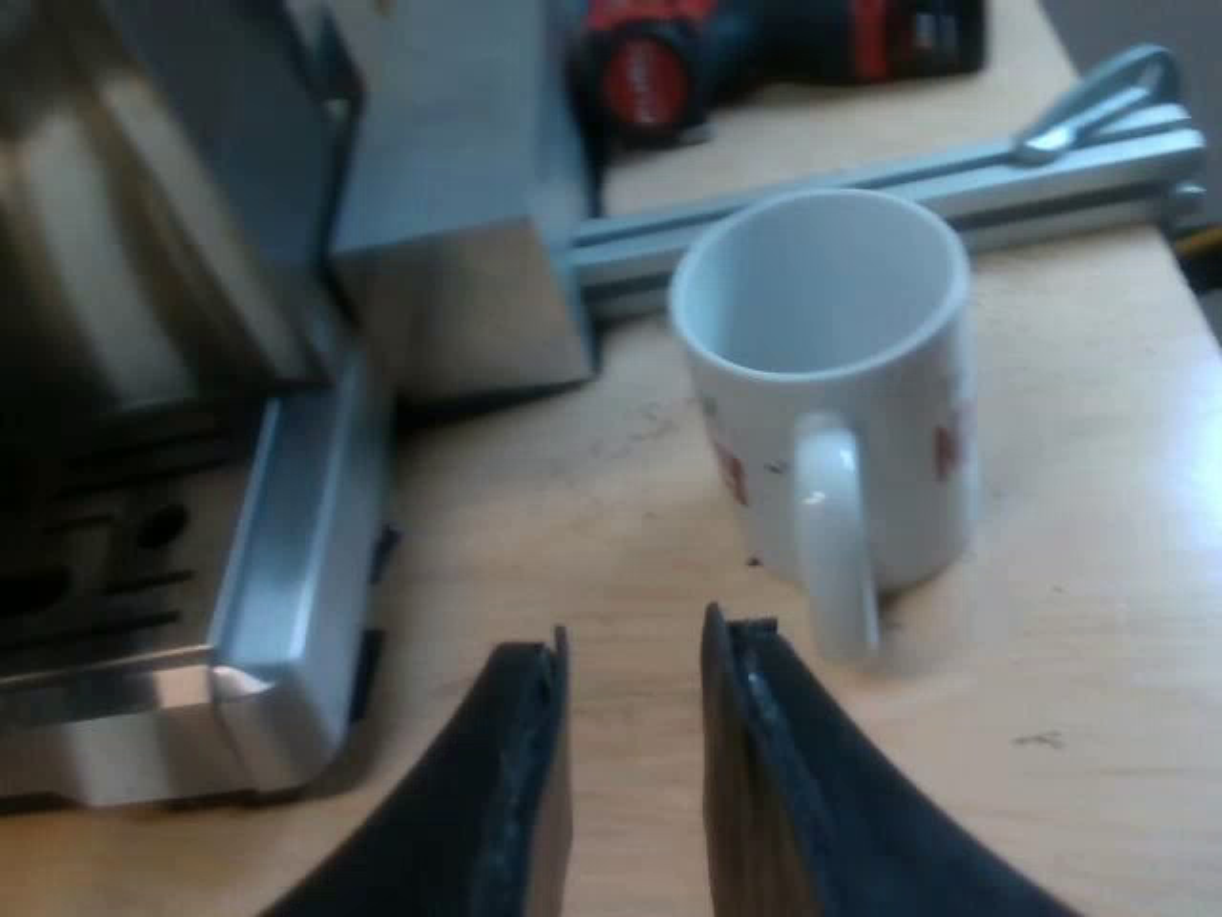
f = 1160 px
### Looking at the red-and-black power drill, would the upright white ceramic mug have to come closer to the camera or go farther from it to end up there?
Farther

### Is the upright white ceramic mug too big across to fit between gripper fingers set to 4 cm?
Yes

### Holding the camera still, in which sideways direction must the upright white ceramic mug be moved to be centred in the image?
Left

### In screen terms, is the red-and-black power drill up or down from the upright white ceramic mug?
Up

